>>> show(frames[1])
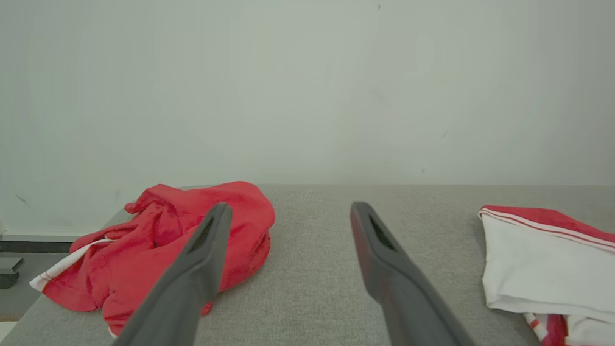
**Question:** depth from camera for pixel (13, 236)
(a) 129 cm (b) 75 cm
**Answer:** b

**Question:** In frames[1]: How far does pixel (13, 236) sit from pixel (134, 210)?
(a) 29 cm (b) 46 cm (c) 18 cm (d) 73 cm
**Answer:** d

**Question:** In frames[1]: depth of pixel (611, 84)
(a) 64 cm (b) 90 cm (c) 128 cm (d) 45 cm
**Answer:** a

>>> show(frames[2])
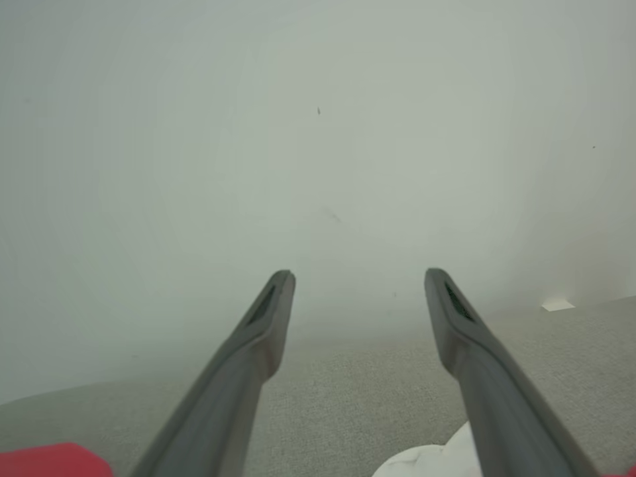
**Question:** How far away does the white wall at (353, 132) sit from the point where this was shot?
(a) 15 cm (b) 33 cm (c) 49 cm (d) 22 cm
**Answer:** c

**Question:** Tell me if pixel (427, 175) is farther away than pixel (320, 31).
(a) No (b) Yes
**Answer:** b

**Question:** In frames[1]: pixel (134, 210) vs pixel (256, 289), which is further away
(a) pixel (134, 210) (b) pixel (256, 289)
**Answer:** a

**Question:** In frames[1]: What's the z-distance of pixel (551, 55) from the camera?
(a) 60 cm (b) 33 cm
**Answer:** a

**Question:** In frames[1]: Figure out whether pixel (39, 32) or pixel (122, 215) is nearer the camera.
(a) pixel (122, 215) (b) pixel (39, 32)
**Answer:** a

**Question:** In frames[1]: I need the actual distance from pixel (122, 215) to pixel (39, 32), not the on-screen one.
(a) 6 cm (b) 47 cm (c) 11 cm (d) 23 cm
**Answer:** b

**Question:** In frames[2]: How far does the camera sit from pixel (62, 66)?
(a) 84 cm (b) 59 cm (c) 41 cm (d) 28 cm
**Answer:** c

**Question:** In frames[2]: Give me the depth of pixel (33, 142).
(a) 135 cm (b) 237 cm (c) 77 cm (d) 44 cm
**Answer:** d

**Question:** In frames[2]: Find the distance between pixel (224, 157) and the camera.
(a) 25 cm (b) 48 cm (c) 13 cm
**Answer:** b

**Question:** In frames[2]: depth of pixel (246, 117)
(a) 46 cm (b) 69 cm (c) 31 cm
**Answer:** a

